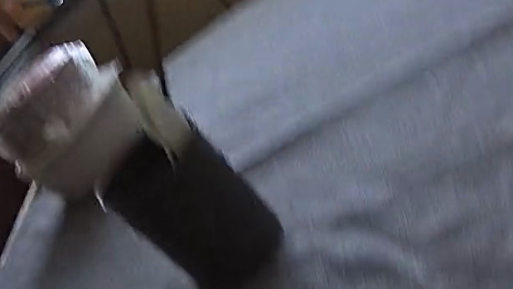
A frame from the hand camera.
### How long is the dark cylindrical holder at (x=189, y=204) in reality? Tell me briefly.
close to 0.117m

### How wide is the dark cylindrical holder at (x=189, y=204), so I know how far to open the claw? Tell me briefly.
Probably around 0.067m.

